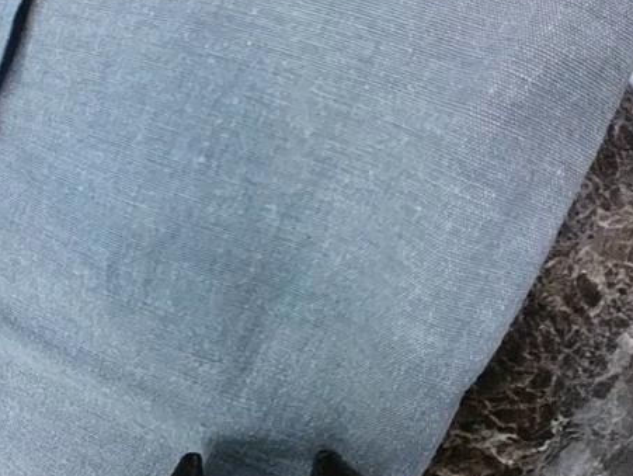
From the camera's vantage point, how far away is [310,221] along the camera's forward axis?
105mm

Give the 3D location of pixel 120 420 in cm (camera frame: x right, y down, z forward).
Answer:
(-4.6, 4.5, 10.4)

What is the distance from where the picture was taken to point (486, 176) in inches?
3.89

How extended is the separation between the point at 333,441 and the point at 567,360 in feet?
0.177

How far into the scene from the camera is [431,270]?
0.101 m

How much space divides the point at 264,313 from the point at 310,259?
0.62 inches

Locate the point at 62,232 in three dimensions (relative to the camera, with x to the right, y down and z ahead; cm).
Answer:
(-6.4, -0.1, 10.9)

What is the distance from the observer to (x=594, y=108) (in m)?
0.097

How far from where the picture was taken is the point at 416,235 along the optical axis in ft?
0.330

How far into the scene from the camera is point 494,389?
0.096 m

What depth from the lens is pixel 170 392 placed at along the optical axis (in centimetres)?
10.2

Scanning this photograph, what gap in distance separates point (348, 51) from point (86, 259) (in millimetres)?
80

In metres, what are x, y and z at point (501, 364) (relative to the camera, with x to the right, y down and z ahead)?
(0.040, 0.027, 0.096)

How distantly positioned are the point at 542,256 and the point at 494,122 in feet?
0.099

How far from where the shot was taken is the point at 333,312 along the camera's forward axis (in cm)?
10.3

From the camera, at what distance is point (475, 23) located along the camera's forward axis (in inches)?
3.95

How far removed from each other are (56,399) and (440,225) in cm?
10.3

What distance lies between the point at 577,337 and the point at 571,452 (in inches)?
1.07
